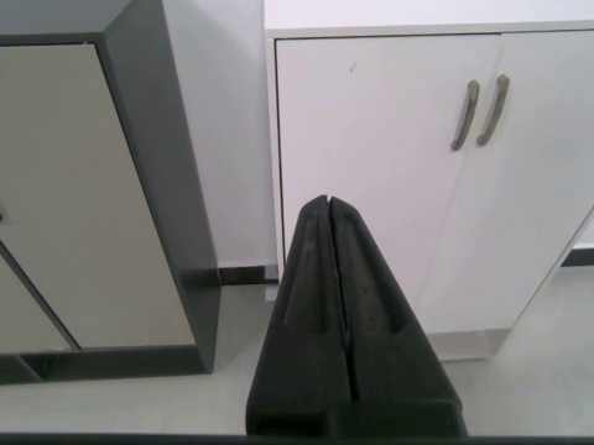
[request] How much larger is the depth of the surface at (238, 77) than that of the surface at (384, 67) (inches)?
[reply] 12.2 inches.
[request] As seen in the photo, which lies farther from the camera: the surface at (323, 163) or the surface at (447, 318)?
[reply] The surface at (447, 318).
[request] From the camera, how far is the surface at (579, 156) (inches)?
[reply] 24.7 inches.
[request] Which is farther from the spot the photo was taken from, the surface at (81, 261) or the surface at (489, 372)?
[reply] The surface at (489, 372).
[request] What is the direct line distance between the surface at (384, 67) and the surface at (579, 156) (inches)?
[reply] 14.4 inches.
